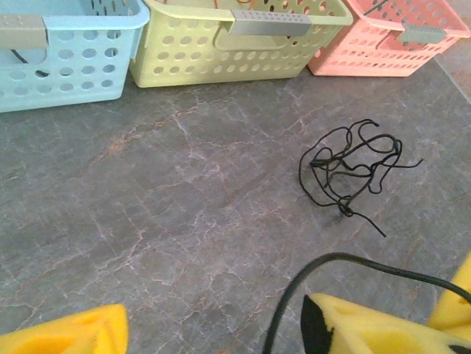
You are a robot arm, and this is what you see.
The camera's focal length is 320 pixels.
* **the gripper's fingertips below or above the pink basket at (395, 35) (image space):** Below.
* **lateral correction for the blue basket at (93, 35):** Left.
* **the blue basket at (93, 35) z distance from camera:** 19.6 cm.
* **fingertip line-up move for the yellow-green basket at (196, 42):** Left by 1.5 cm / up by 7.1 cm.
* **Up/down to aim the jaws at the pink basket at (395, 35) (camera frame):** Up.
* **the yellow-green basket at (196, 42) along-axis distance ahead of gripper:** 20.2 cm.
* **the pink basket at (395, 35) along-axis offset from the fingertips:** 30.9 cm.
